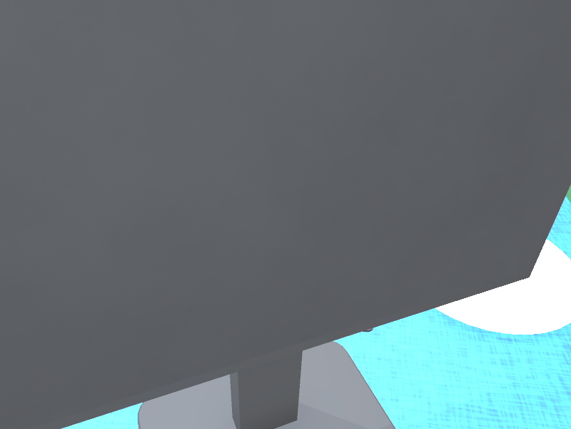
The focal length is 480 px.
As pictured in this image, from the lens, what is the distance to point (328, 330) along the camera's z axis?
36.7 centimetres

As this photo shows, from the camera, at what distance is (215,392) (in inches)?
18.28

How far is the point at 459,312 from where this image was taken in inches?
21.91

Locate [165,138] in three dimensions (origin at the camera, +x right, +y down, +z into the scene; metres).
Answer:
(-0.057, -0.036, 0.228)

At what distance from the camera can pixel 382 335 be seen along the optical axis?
0.541 metres

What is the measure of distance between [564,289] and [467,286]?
26.8cm

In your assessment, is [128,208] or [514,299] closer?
[128,208]

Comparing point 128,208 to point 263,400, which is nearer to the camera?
point 128,208

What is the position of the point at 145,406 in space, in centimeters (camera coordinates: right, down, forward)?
(-13.3, 18.1, 45.0)

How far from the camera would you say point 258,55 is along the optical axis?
0.223 m

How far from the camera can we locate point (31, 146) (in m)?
0.206

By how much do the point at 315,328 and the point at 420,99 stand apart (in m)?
0.182

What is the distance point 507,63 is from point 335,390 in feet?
1.092

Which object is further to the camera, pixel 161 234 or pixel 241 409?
pixel 241 409

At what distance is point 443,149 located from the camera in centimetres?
30.6

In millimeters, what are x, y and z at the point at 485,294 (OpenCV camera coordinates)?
(250, 99, 595)

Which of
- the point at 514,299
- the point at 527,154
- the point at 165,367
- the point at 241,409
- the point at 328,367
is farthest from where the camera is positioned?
the point at 514,299

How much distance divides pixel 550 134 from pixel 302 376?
1.031 ft

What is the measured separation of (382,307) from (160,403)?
236mm

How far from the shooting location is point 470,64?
27.6 cm

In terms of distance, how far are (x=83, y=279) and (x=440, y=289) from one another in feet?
0.910

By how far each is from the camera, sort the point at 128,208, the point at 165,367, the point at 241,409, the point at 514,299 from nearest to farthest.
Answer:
the point at 128,208 → the point at 165,367 → the point at 241,409 → the point at 514,299

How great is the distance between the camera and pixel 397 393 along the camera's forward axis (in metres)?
0.481
